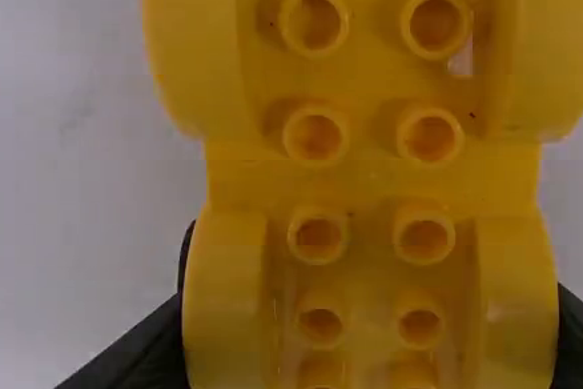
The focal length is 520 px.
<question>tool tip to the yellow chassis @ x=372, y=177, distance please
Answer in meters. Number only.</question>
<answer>0.030</answer>
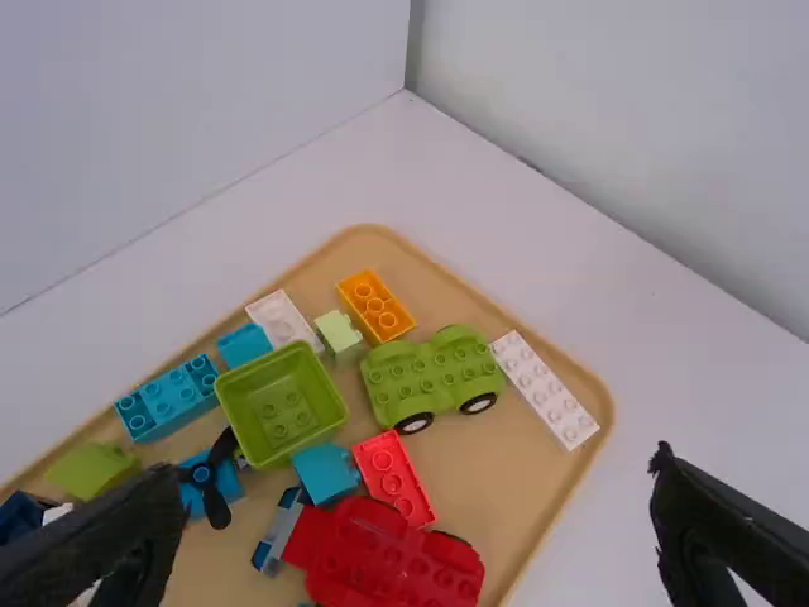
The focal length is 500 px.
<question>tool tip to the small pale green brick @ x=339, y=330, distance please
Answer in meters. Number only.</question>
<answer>0.260</answer>
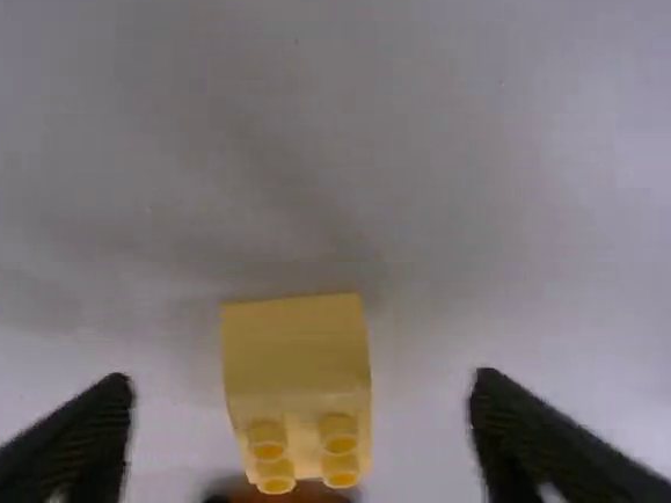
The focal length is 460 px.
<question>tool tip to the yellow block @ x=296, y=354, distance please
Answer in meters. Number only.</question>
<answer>0.009</answer>
